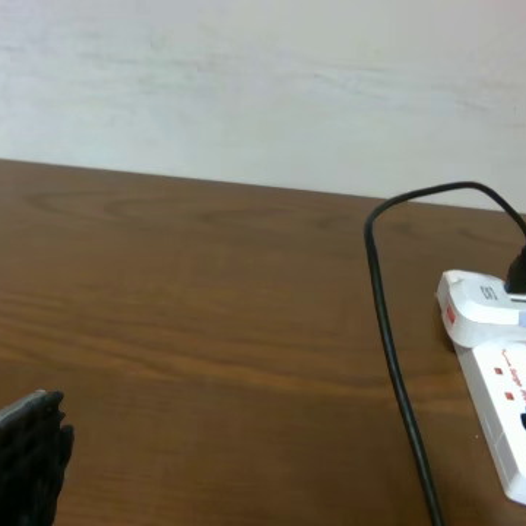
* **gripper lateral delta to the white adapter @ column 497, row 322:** right: 0.144 meters
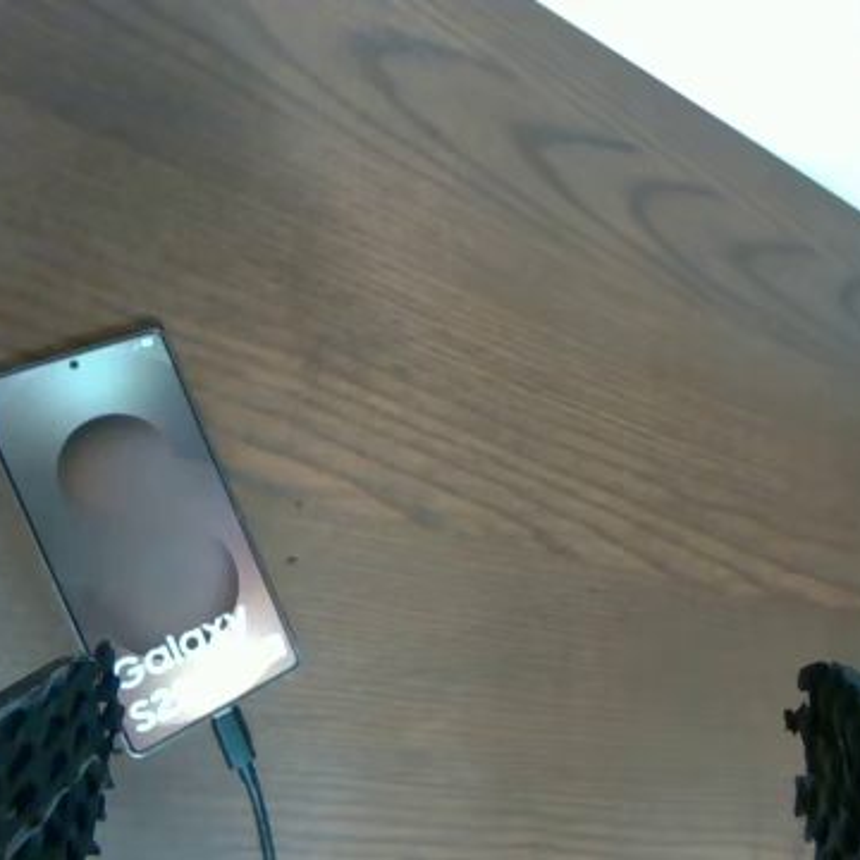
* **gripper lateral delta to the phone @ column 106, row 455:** left: 0.153 meters
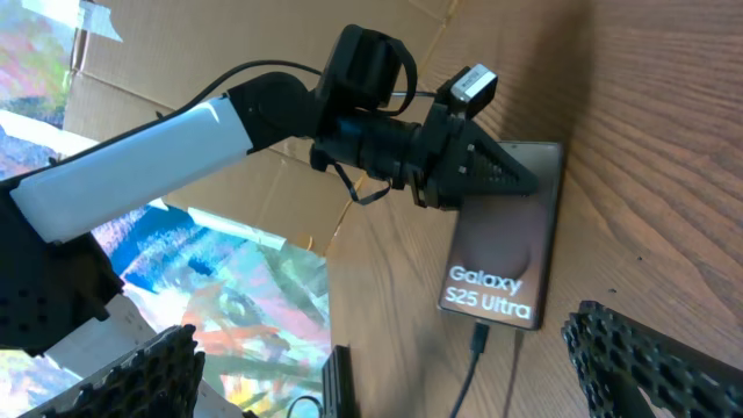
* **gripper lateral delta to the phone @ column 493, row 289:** right: 0.102 meters
